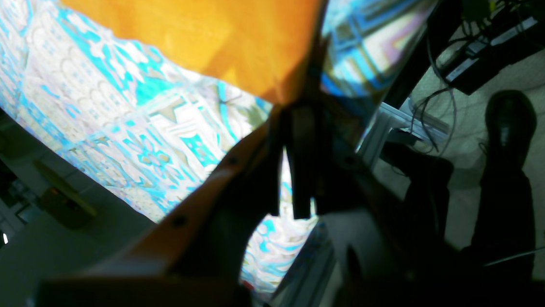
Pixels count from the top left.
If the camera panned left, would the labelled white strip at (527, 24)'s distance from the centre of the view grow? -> Yes.
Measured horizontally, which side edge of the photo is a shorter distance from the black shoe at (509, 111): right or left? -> Right.
